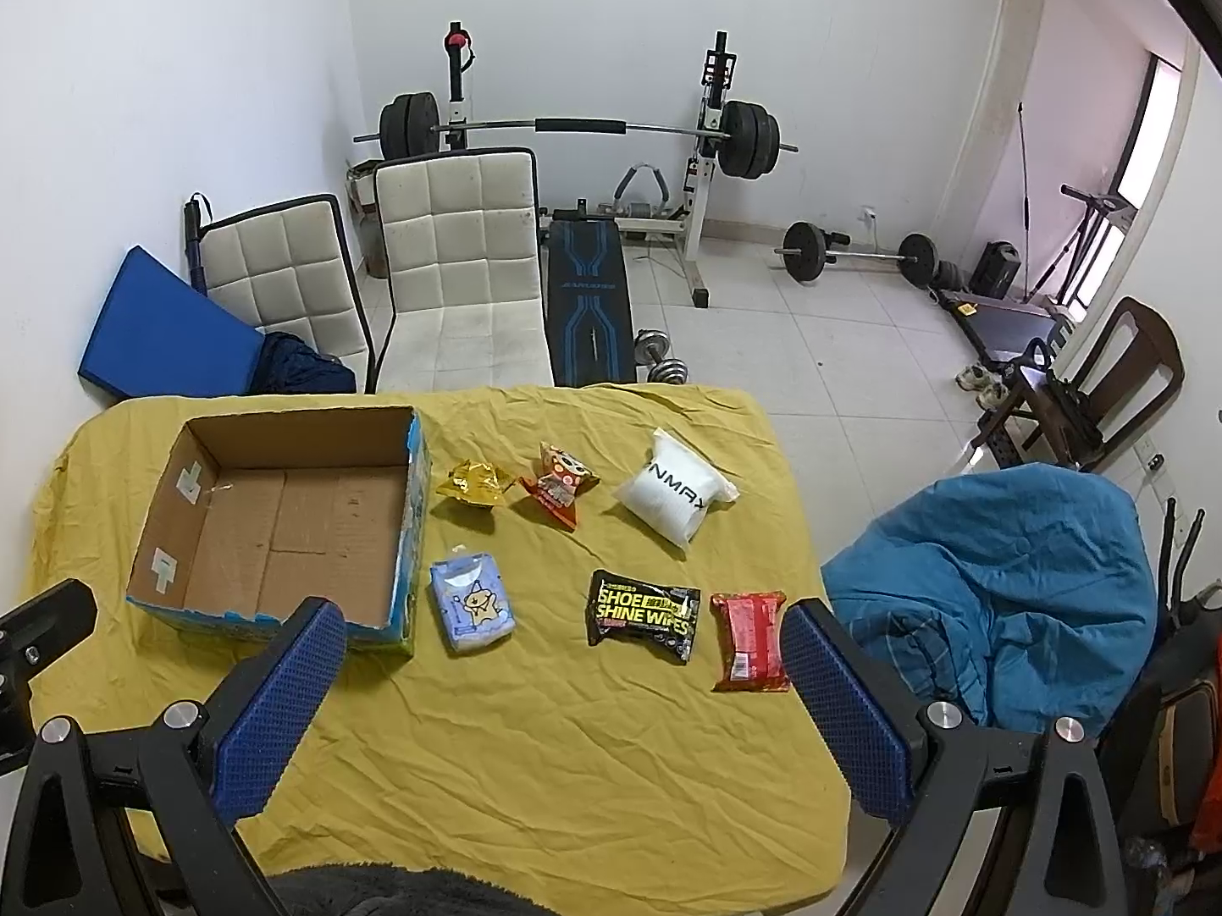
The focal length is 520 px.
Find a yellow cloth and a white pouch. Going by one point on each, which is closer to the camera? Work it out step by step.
Yellow cloth: pixel (555, 769), depth ≈ 43.8 cm
White pouch: pixel (672, 493), depth ≈ 58.8 cm
Depths: 43.8 < 58.8
Answer: yellow cloth
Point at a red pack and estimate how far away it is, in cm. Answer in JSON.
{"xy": [752, 659], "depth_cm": 48.2}
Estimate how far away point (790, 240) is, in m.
2.170
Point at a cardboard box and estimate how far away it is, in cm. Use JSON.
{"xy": [272, 510], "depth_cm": 59.7}
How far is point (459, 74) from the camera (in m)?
1.530
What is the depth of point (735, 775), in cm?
43.0
